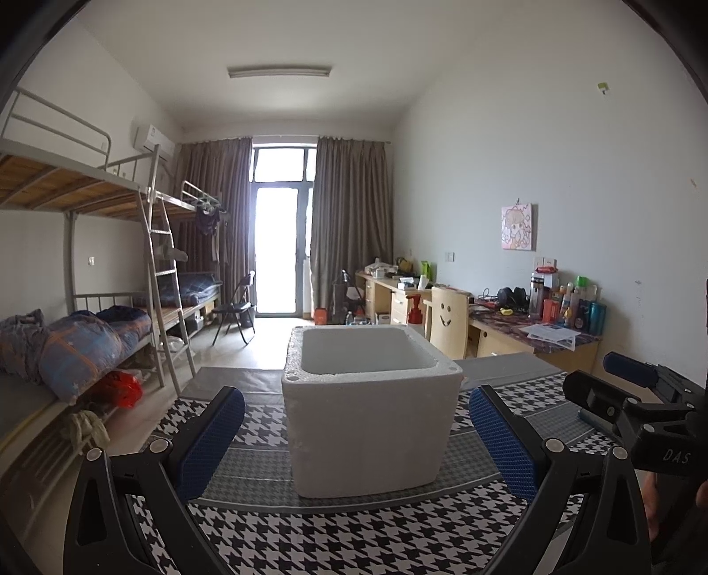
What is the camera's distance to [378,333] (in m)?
0.39

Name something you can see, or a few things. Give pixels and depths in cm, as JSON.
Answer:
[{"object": "houndstooth tablecloth", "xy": [335, 534], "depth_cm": 20.5}, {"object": "smiley-face chair", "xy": [448, 326], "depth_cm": 135.4}, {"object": "white foam box", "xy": [372, 412], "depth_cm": 23.6}]

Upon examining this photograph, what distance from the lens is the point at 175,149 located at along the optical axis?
111.73 inches

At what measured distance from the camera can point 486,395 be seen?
0.10m

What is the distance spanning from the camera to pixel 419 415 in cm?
24.6

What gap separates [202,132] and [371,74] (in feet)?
8.70

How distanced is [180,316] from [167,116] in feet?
10.08

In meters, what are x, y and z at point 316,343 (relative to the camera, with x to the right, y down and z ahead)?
(-0.056, 0.049, 0.374)

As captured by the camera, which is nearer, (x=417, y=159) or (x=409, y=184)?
(x=417, y=159)

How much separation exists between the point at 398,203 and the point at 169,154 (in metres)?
3.38

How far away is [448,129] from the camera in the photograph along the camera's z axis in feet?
7.00

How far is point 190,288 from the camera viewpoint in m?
2.86

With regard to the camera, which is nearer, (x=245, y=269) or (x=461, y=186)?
(x=461, y=186)

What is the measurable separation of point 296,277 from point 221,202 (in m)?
1.59

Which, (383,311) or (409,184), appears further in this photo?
(409,184)

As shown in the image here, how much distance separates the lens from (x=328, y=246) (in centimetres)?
378.0

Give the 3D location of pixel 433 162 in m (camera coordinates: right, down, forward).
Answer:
(0.823, -1.560, 2.530)

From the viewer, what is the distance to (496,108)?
1.43 metres
